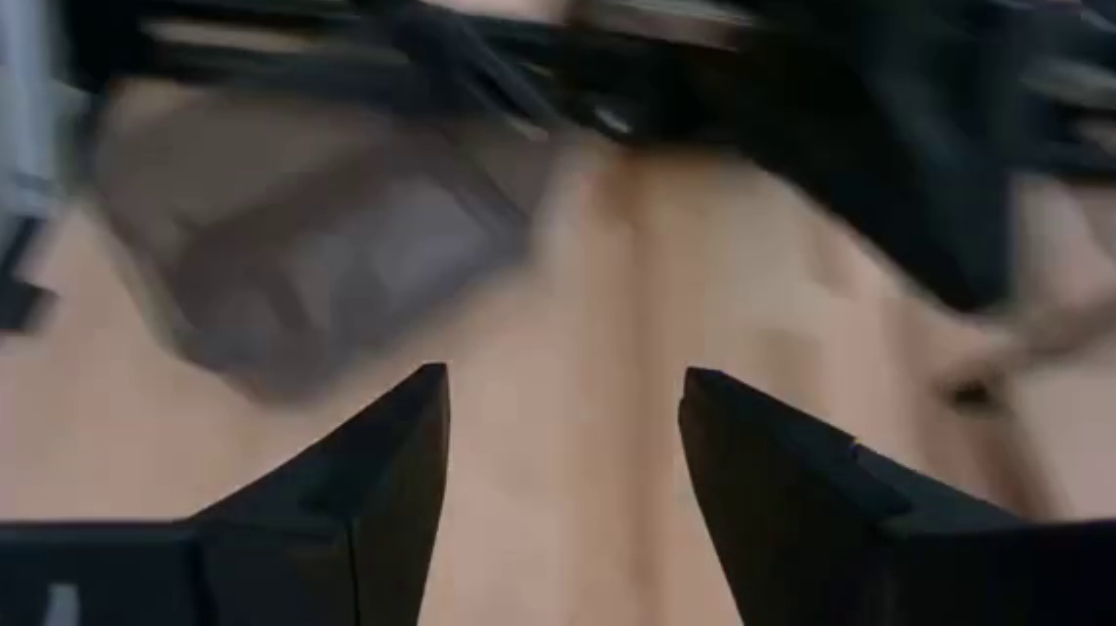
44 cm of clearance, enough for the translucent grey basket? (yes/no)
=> Yes.
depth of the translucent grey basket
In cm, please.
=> 35.5 cm.
